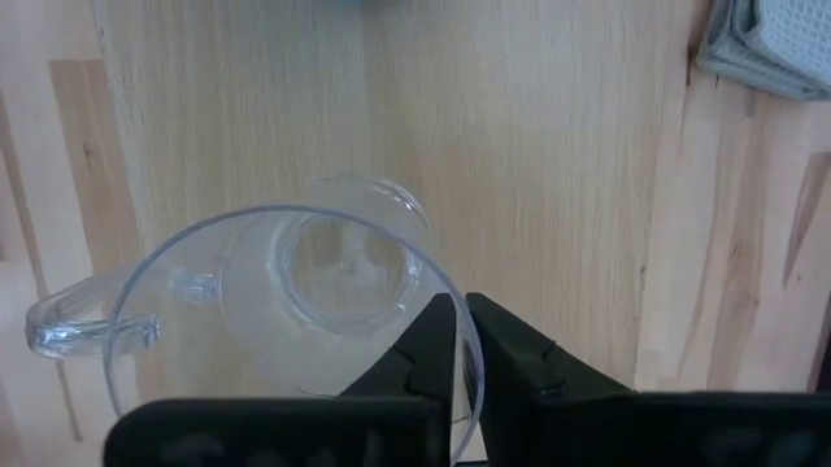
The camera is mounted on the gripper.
Which direction on screen, down or up, brings the handle at (70, 305) to the grey cloth at (766, 44)?

Up.

Direction check: does moving the grey cloth at (766, 44) to the handle at (70, 305) mean going left or right in the image?

Left.

